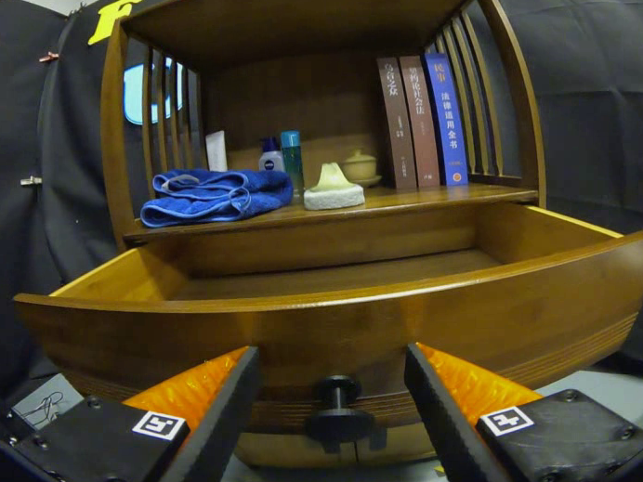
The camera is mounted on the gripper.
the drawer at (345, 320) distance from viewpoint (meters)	0.14
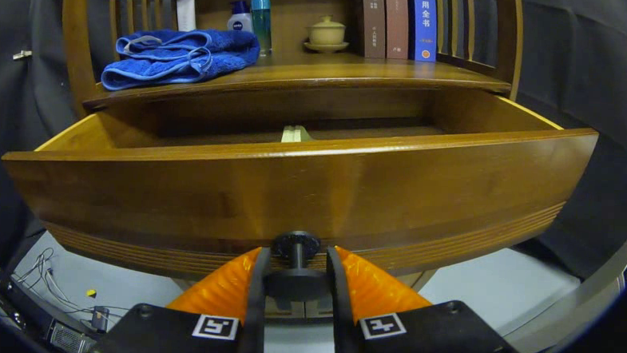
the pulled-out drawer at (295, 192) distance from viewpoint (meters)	0.13
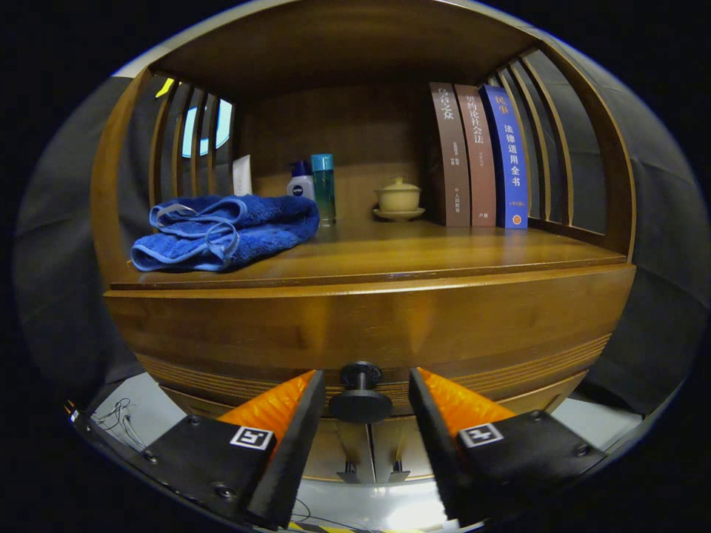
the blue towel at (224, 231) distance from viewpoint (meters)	0.18
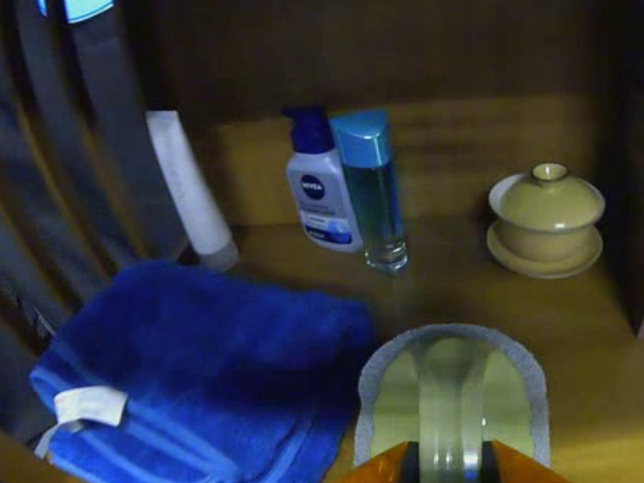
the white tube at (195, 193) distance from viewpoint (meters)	0.37
